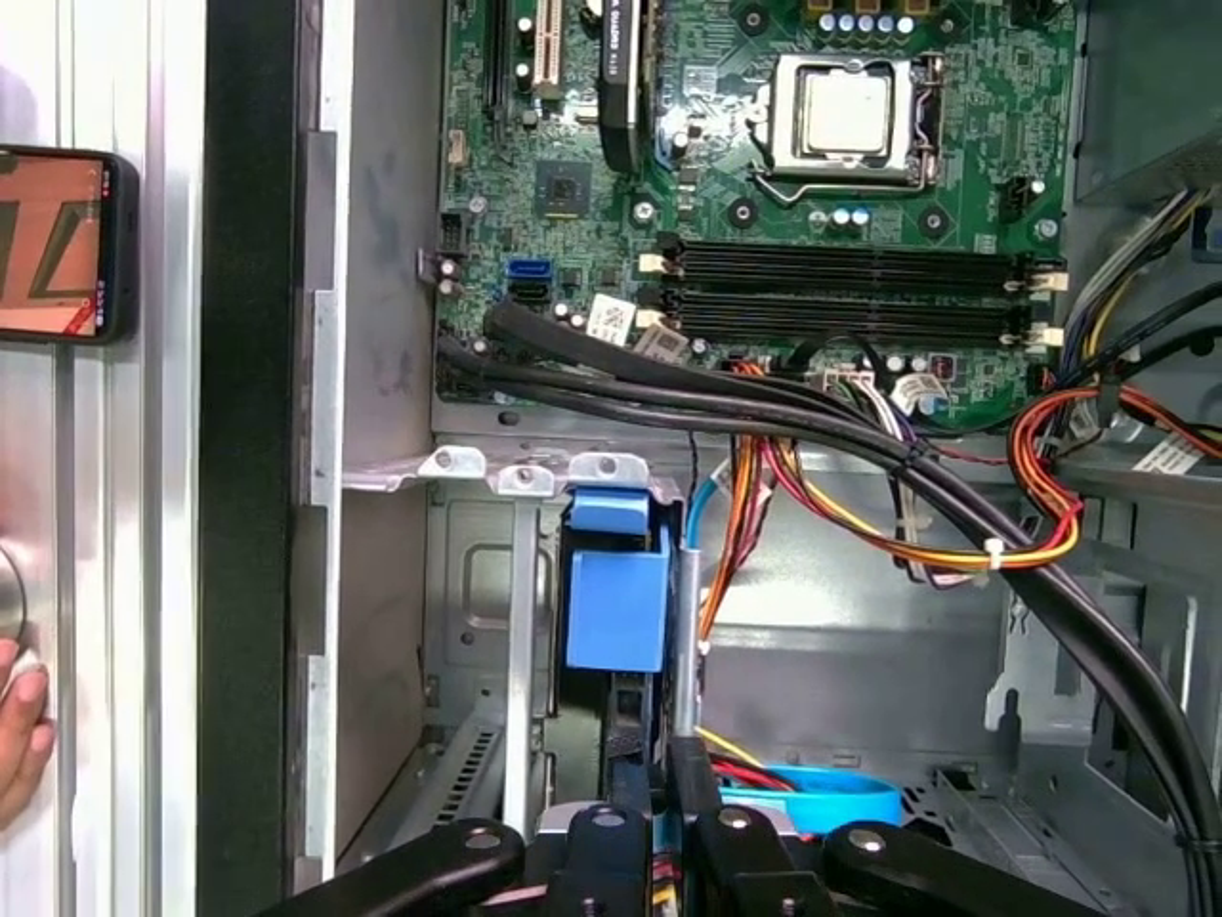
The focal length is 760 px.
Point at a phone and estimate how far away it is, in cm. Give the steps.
Pixel: (69, 201)
Endpoints: (69, 149), (69, 341)
Size in the image = 341 - 149 = 192 px
Actual size: about 7.9 cm
Distance = focal length * actual size / size in the image = 760 * 7.9 / 192 = 31.3 cm
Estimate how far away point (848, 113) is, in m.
0.291
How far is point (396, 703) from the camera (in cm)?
27.6
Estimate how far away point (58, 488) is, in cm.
33.7
